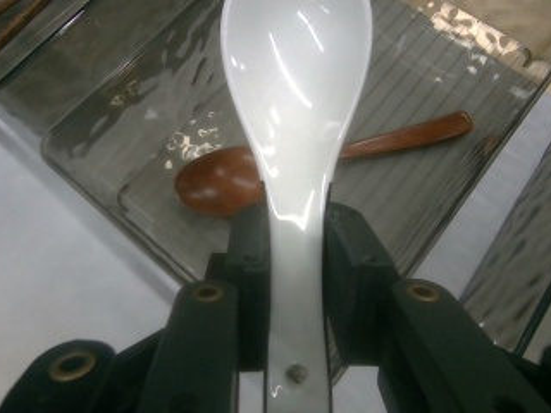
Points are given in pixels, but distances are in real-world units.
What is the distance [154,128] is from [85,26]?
99 mm

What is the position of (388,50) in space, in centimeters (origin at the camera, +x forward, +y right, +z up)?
(25.6, 7.6, 10.6)

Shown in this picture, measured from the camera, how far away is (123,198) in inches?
8.93

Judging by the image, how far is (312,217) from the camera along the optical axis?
0.278ft

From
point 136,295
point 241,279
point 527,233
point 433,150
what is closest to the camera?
point 241,279

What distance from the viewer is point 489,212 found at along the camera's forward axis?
227 millimetres

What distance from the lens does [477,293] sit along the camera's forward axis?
197mm

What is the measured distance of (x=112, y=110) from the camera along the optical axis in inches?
9.56

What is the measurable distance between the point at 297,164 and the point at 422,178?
0.171 metres

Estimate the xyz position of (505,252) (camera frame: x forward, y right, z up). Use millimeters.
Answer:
(200, 120, -24)

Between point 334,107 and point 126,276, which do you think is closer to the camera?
point 334,107

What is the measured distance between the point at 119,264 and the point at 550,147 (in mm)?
270

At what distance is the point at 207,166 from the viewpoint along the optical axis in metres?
0.209

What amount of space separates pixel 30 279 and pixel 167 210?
9.0cm

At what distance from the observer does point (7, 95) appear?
24.3cm

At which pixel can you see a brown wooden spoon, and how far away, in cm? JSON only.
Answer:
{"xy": [228, 179], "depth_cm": 20.5}

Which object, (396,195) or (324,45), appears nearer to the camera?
(324,45)

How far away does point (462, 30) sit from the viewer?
25.9 cm

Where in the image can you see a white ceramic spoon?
(295, 104)
